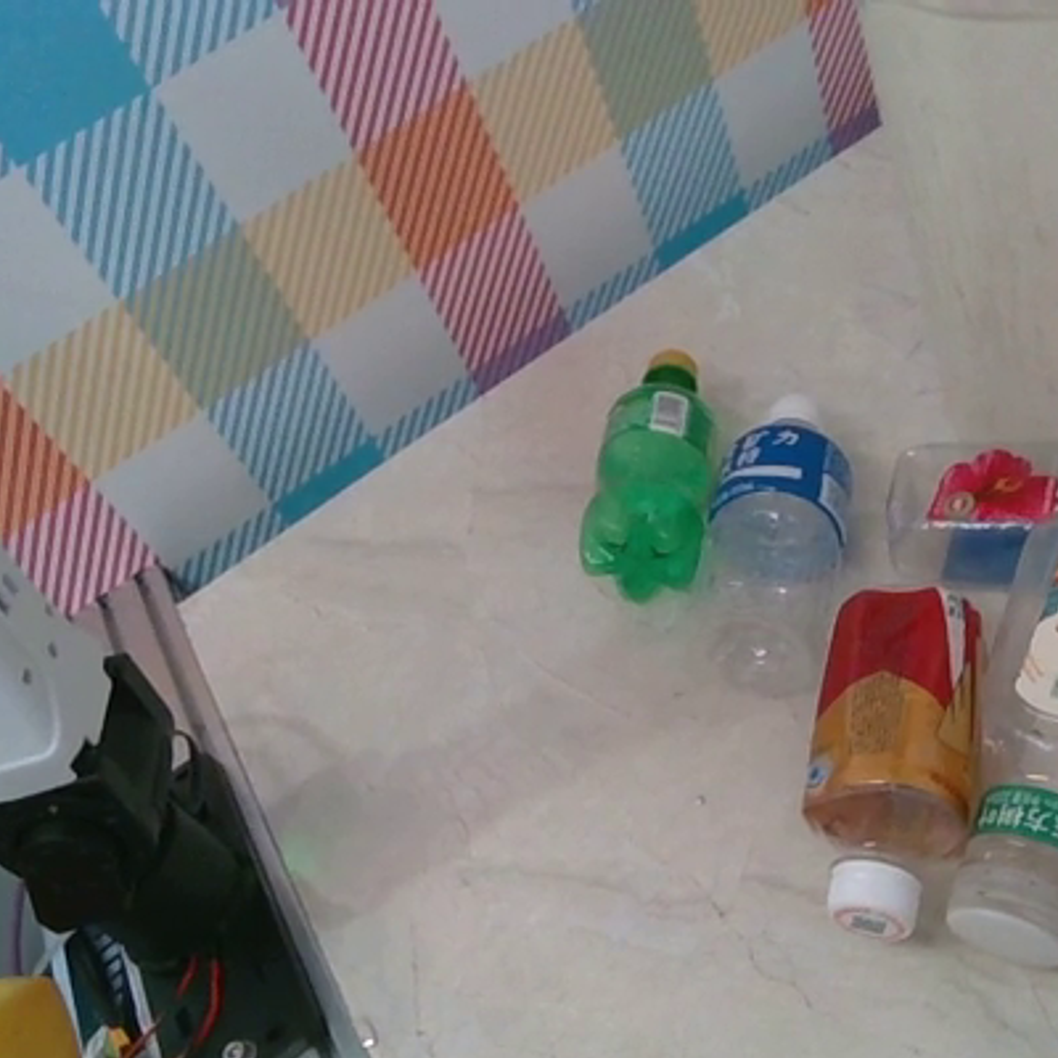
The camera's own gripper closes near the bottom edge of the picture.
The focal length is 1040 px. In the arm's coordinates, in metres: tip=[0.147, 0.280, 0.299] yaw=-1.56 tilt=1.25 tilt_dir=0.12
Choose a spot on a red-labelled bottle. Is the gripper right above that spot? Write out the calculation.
Red-labelled bottle: pixel (895, 736)
Going straight down, the gripper lands: below the picture
Gap right in the picture: about 0.041 m
Gap up in the picture: about 0.193 m
Picture right, in the arm's axes = (cos(yaw), sin(yaw)) = (cos(-1.56), sin(-1.56)) = (0.011, -1.000)
Picture up, in the arm's axes = (-sin(yaw), cos(yaw)) = (1.000, 0.011)
Move = gap right * picture right + gap up * picture up = 0.041 * (0.011, -1.000) + 0.193 * (1.000, 0.011) = (0.193, -0.039) m
Target = tip + move = (0.147, 0.280) + (0.193, -0.039) = (0.340, 0.241) m
Length of the move = sqrt(0.193^2 + (-0.039)^2) = 0.197 m
Lined up (within 0.02 m)? 0.197 >= 0.02, so no
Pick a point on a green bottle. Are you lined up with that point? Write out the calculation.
Green bottle: pixel (646, 482)
Going straight down, the gripper lands: below the picture
Gap right in the picture: about -0.040 m
Gap up in the picture: about 0.369 m
Picture right, in the arm's axes = (cos(yaw), sin(yaw)) = (cos(-1.56), sin(-1.56)) = (0.011, -1.000)
Picture up, in the arm's axes = (-sin(yaw), cos(yaw)) = (1.000, 0.011)
Move = gap right * picture right + gap up * picture up = -0.040 * (0.011, -1.000) + 0.369 * (1.000, 0.011) = (0.369, 0.044) m
Target = tip + move = (0.147, 0.280) + (0.369, 0.044) = (0.516, 0.324) m
Length of the move = sqrt(0.369^2 + 0.044^2) = 0.372 m
Lined up (within 0.02 m)? 0.372 >= 0.02, so no
